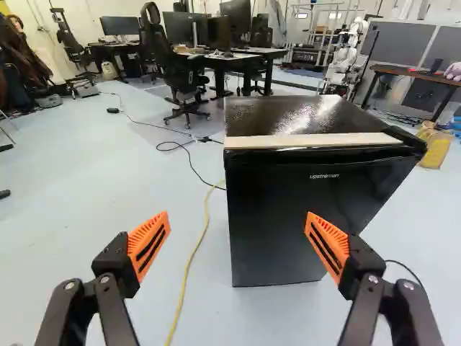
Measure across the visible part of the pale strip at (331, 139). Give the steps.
True span ~ 41.7 cm
Edges: (224, 143), (394, 138)
Span in pixels = sqrt((394 - 224)**2 + (143 - 138)**2) = 170 px
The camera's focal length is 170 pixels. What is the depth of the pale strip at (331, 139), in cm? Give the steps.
Distance from the camera = focal length * true span / span in pixels = 170 * 41.7 / 170 = 41.7 cm
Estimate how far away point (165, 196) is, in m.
1.318
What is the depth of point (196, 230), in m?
1.101
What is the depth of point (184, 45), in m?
2.135
